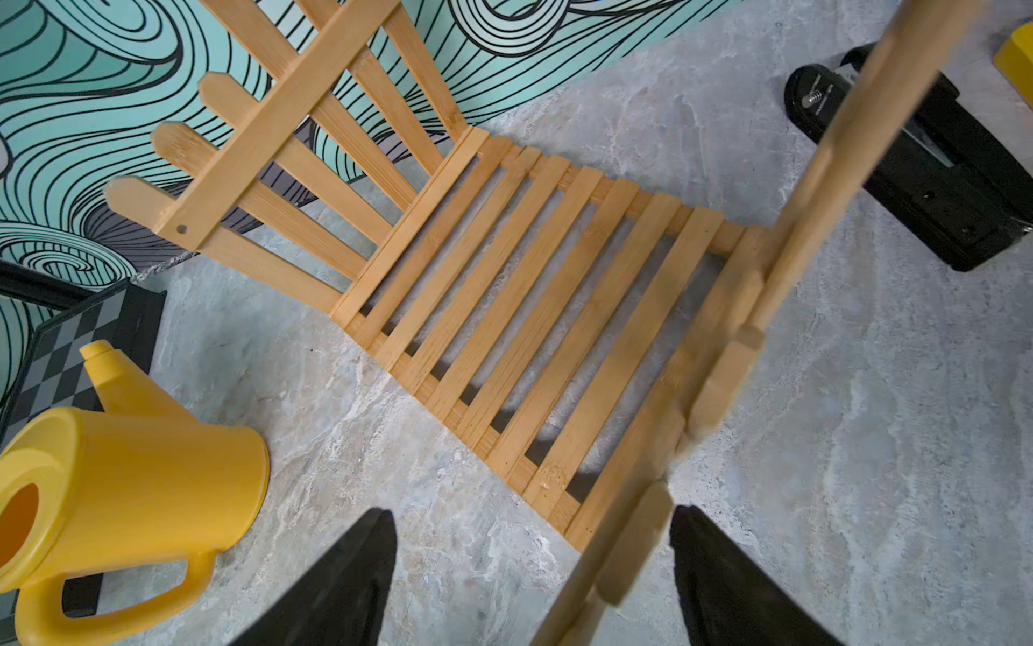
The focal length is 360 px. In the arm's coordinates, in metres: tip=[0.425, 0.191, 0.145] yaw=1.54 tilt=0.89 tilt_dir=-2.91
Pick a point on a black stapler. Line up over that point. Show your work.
Black stapler: pixel (948, 180)
Where the gripper would land: (596, 501)
Error right in the image ≈ 0.203 m
Error up in the image ≈ 0.154 m
Image right, in the arm's axes = (cos(yaw), sin(yaw)) = (cos(1.54), sin(1.54)) = (0.031, 1.000)
Image up, in the arm's axes = (-sin(yaw), cos(yaw)) = (-1.000, 0.031)
Move = error right × image right + error up × image up = 0.203 × (0.031, 1.000) + 0.154 × (-1.000, 0.031) = (-0.148, 0.208) m
Target = tip + move = (0.425, 0.191) + (-0.148, 0.208) = (0.277, 0.399) m
Distance to move = √((-0.148)² + 0.208²) = 0.255 m
Lined up already (within 0.02 m)? 0.255 ≥ 0.02, so no
